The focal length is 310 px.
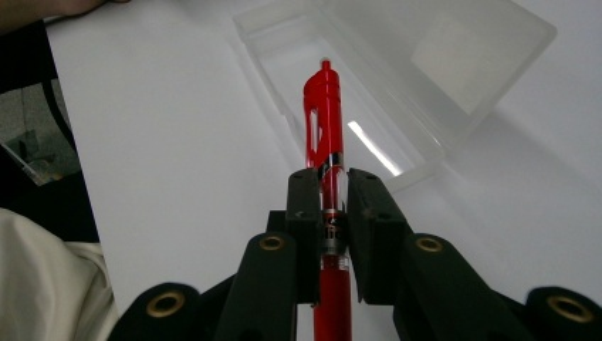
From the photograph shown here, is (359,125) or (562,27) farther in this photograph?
(562,27)

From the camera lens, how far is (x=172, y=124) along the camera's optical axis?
0.797 feet

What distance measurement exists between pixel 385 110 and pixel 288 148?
0.248ft

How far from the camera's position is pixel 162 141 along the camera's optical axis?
9.22 inches

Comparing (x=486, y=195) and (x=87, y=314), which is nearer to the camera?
(x=486, y=195)

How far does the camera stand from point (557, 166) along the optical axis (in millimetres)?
184

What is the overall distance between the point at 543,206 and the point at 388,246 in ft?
0.503

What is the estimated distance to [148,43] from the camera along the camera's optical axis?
0.309m

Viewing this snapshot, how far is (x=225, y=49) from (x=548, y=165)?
26.7 cm

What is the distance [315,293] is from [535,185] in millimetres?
170

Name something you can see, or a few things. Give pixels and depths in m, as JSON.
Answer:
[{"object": "red pen", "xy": [325, 128], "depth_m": 0.122}]

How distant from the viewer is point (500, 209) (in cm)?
17.4

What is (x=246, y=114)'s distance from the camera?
23.9 centimetres

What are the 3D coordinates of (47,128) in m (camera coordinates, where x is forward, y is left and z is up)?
(1.265, 1.045, 0.172)

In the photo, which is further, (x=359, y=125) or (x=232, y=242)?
(x=359, y=125)

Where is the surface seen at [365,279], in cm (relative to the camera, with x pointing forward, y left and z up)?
(7.5, -1.6, -2.6)

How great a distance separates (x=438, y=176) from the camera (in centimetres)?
19.0

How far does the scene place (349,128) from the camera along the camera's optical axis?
0.218 m
